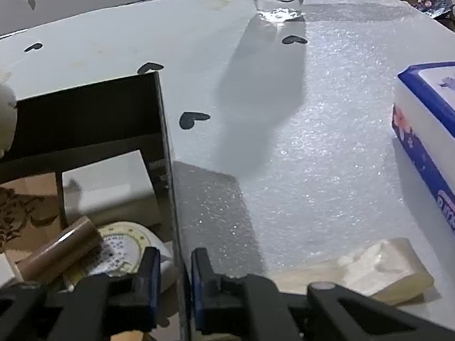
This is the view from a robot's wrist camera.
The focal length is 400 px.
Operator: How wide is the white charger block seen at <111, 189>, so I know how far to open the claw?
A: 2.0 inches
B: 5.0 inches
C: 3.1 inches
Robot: A: 2.0 inches
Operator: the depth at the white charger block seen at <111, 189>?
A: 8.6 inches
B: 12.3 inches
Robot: A: 8.6 inches
